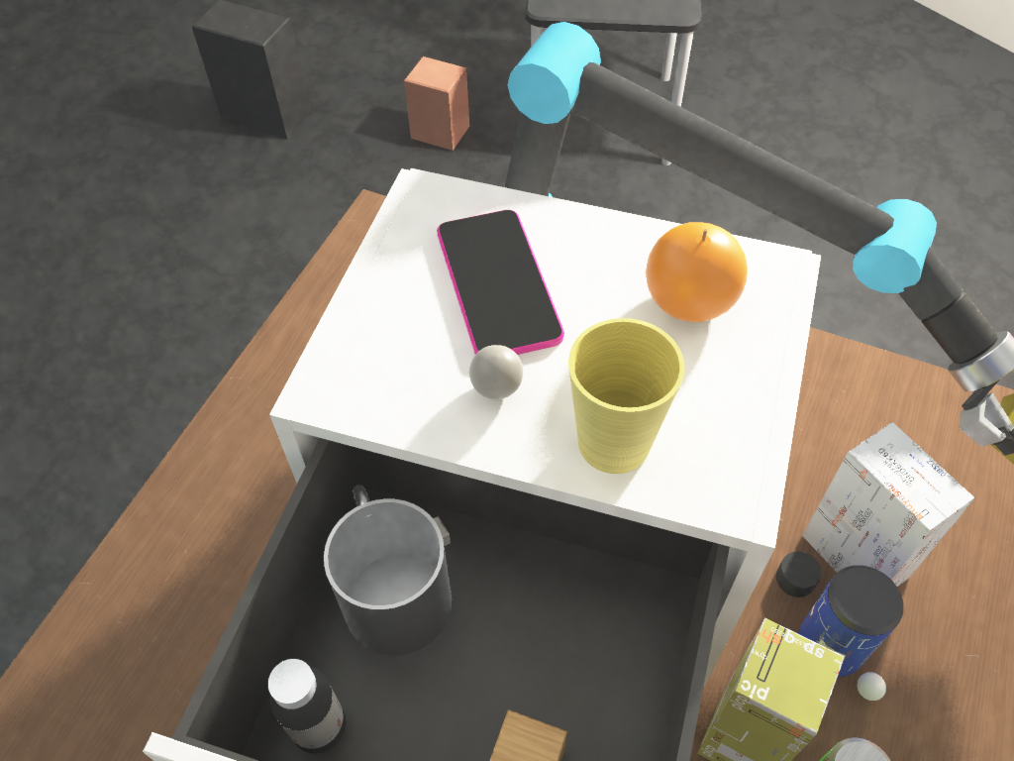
Q1. Give the range difference of the ball seen at column 871, row 686 relative to the cup seen at column 622, row 380. In millimeters, please. Return JSON.
A1. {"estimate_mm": 232}

Q2. What depth would a depth sensor at the camera report for the cylinder seen at column 798, row 574, in millimeters? Return JSON.
A2. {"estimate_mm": 959}

Q3. What distance is the surface at column 828, row 109 from the camera at, in millimeters? Return JSON.
A3. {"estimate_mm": 2832}

